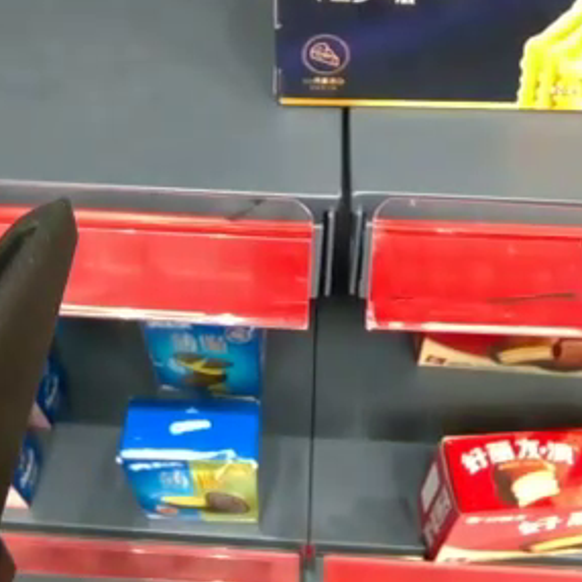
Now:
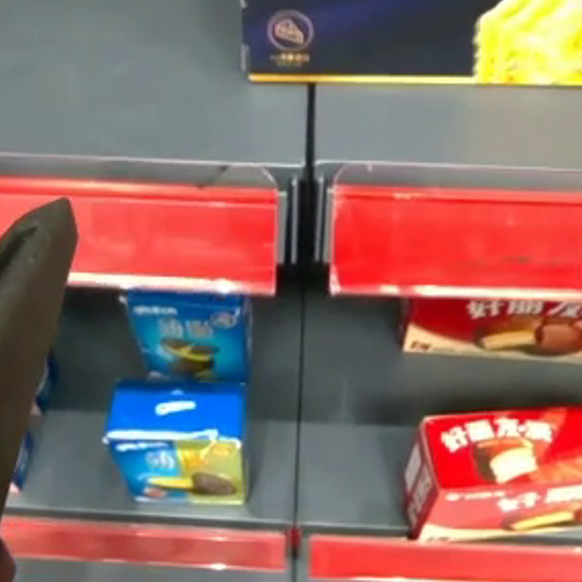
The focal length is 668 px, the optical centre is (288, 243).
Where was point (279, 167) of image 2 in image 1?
[314, 198]
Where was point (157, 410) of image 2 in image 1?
[172, 429]
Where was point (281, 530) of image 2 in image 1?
[294, 548]
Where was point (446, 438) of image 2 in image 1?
[466, 459]
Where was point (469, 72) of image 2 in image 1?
[511, 97]
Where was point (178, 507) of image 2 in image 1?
[190, 525]
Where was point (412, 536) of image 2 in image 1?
[428, 556]
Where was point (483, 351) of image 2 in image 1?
[499, 365]
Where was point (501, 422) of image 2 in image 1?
[522, 443]
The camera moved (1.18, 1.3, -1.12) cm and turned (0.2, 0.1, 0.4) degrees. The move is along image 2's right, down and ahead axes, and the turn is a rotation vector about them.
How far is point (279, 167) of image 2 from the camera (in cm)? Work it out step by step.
In image 1: (314, 198)
Lens distortion: small
Without the rotation = (314, 198) rotated by (-0.2, -0.1, -0.4) degrees = (313, 200)
Shift in x = 313 − 279 = 34 px
Pixels from centre = 313 − 288 = 25 px
Depth = (focal length × move right − pixels from centre × move ahead) / shift = (668 × 1.18 − 25 × (-1.12)) / 34 = (788.24 − (-28)) / 34 = 816.24 / 34 = 24.0 cm
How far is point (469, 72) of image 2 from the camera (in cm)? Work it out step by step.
In image 1: (511, 97)
Lens distortion: small
Without the rotation = (511, 97) rotated by (-0.2, -0.1, -0.4) degrees = (509, 98)
Shift in x = 509 − 469 = 40 px
Pixels from centre = 509 − 288 = 221 px
Depth = (focal length × move right − pixels from centre × move ahead) / shift = (668 × 1.18 − 221 × (-1.12)) / 40 = (788.24 − (-247.52)) / 40 = 1035.76 / 40 = 25.9 cm
